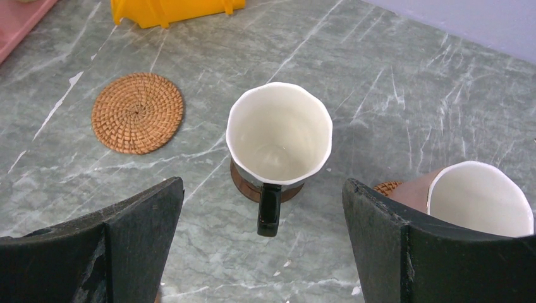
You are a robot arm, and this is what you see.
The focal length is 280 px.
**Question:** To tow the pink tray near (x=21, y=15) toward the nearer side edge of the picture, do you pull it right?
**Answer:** no

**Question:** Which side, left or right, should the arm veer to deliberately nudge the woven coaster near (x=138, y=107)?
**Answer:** left

